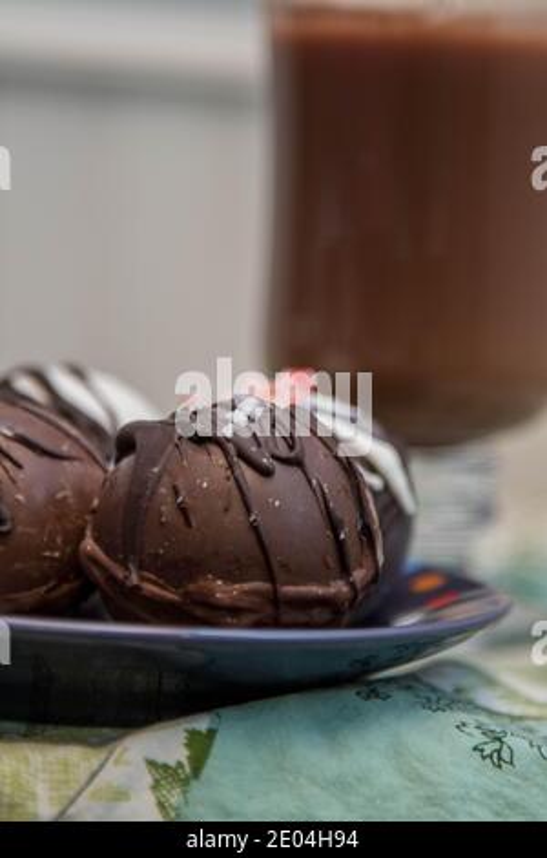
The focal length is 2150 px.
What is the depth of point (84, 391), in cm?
52.4
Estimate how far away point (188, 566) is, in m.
0.42
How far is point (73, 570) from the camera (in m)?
0.44
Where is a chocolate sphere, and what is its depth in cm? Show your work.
Location: (234, 524)
Edge pixels: (95, 517), (380, 535)
Size in pixels = √((380 - 95)² + (535 - 517)²) = 286 px
Actual size ≈ 5.7 cm
Depth = focal length × actual size / size in pixels = 2150 × 5.7 / 286 = 42.8 cm
